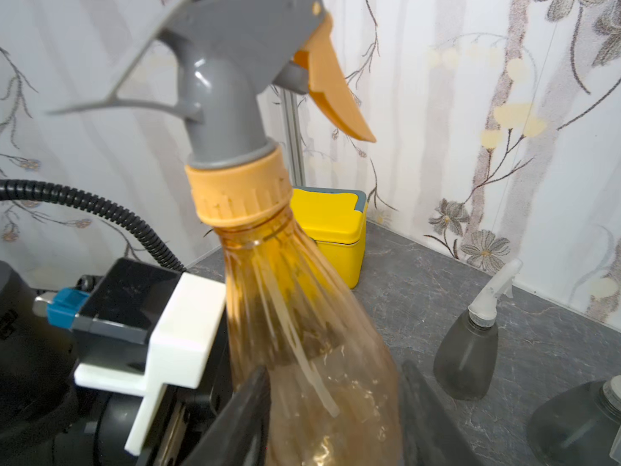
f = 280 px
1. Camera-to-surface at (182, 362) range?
That's 111 millimeters.
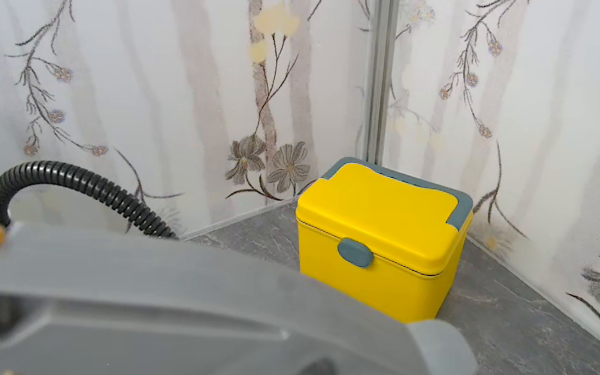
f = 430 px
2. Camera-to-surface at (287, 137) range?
That's 874 millimeters.
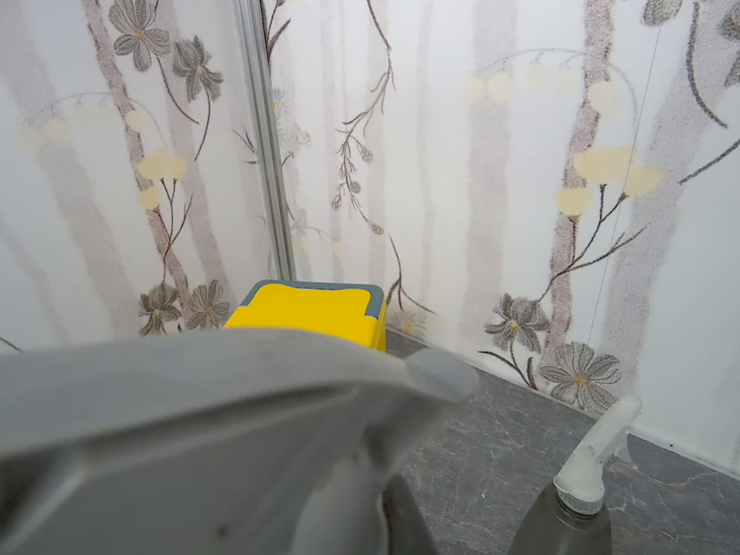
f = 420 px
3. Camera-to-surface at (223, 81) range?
That's 727 millimeters.
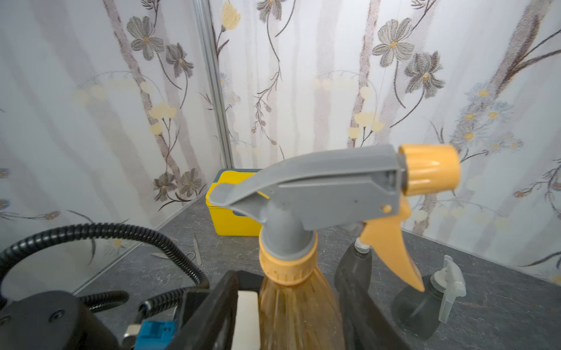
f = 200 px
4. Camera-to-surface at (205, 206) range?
That's 758 millimeters.
